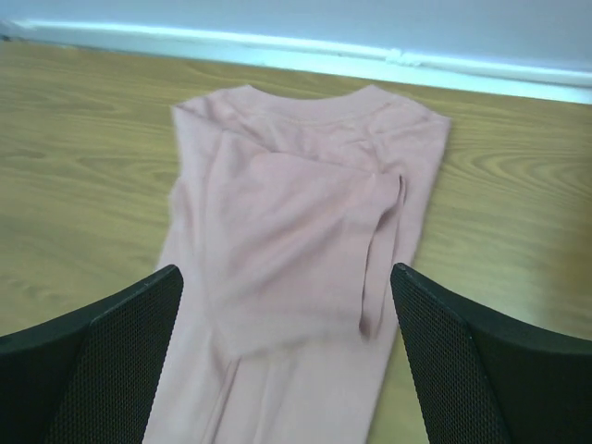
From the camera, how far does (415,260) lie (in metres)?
0.307

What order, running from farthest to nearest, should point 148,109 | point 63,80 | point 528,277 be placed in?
point 63,80, point 148,109, point 528,277

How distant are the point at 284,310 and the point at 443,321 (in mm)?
249

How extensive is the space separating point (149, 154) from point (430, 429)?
391mm

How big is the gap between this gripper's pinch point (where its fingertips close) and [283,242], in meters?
0.195

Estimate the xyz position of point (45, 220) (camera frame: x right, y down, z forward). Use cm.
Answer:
(-30.8, -0.4, 43.8)

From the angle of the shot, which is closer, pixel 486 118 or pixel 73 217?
pixel 486 118

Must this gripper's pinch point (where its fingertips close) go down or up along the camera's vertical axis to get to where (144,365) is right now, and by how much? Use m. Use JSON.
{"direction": "down", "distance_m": 0.025}

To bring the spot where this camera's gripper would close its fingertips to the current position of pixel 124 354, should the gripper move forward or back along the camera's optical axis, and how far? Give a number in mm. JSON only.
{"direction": "back", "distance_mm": 48}

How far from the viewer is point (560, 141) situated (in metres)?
0.290

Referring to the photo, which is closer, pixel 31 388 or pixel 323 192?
pixel 31 388

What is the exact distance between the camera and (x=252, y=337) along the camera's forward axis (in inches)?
13.27

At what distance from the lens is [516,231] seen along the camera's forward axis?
0.288 meters

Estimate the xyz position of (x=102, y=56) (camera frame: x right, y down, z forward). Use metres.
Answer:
(-0.250, -0.213, 0.457)

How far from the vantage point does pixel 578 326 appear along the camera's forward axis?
266mm

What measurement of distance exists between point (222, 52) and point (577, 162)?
1.174 feet

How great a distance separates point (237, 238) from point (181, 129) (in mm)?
127

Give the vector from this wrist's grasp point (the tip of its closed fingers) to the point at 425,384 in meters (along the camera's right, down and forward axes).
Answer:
(0.045, 0.029, -0.039)

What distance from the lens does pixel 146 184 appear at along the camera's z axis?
0.402 metres

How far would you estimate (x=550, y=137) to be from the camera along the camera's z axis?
29.2 centimetres

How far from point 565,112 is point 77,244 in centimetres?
50.3

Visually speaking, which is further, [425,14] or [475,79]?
[475,79]

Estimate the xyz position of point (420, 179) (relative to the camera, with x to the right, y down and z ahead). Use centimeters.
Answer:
(10.6, -3.8, 31.5)

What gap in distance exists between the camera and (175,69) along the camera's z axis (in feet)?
1.371

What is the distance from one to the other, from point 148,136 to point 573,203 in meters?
0.416

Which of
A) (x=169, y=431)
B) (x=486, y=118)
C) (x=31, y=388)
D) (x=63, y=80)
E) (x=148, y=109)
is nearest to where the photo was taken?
(x=31, y=388)

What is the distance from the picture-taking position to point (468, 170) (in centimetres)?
30.6
